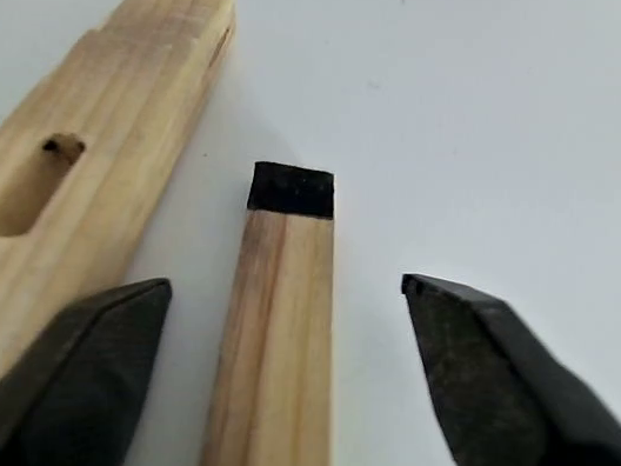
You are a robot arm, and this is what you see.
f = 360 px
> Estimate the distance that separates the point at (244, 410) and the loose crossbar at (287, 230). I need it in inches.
1.9
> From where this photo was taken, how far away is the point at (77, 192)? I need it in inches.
3.8
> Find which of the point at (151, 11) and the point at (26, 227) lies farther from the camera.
point at (151, 11)
